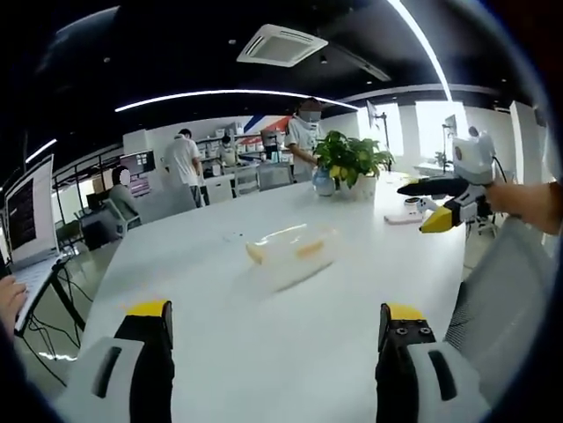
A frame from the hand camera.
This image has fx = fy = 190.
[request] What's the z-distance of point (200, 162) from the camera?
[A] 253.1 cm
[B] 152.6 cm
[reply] A
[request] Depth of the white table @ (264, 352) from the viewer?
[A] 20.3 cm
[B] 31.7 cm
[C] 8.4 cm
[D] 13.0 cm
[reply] A
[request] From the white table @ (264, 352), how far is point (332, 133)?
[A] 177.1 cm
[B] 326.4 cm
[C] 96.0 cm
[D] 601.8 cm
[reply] C
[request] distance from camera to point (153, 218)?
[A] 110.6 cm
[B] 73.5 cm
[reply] A
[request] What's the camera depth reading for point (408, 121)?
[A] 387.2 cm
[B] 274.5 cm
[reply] A
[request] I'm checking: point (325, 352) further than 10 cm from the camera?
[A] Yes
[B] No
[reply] A
